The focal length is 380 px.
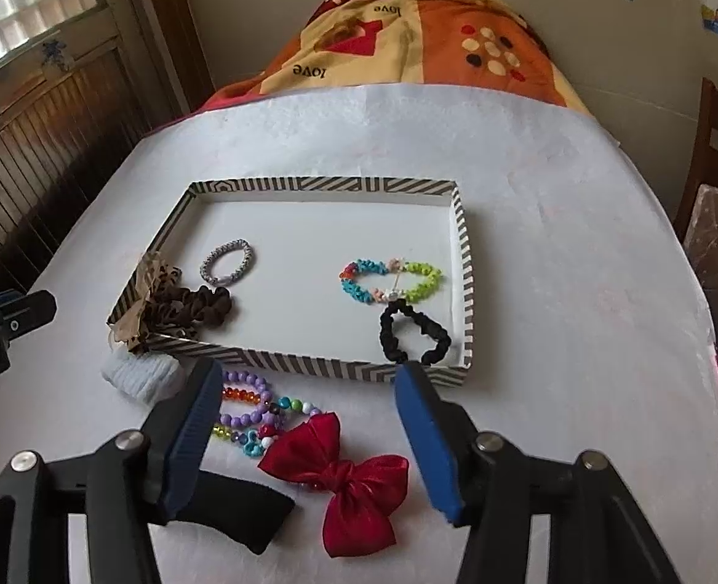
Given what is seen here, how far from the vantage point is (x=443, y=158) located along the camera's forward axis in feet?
1.501

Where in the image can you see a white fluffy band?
[141,376]

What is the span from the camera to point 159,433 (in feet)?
0.254

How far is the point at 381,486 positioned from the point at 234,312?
21.5 cm

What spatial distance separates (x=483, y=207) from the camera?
422 millimetres

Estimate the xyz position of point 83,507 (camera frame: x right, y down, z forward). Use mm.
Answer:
(-59, 51, 58)

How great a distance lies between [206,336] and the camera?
1.091 feet

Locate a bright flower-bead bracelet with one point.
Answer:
(390, 280)

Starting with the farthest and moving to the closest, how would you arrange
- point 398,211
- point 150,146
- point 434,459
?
point 150,146, point 398,211, point 434,459

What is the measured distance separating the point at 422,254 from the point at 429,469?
30.7 centimetres

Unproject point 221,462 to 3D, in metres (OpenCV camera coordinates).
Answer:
(-0.103, 0.136, 0.261)

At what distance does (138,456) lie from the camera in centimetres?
6.7

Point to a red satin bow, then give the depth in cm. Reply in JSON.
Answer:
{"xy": [347, 483], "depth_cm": 23.1}

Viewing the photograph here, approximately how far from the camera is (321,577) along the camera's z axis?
0.679ft

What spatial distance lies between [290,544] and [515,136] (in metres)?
0.524

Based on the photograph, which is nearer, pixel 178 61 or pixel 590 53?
pixel 590 53

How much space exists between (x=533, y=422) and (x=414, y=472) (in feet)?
0.338

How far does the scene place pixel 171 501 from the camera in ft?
0.214

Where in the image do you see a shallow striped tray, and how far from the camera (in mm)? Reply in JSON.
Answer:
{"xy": [322, 185], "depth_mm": 426}

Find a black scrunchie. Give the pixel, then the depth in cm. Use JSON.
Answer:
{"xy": [414, 332], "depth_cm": 32.5}

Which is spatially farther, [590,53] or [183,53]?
[183,53]

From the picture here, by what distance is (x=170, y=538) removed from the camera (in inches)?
8.60

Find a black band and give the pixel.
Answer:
[242,517]
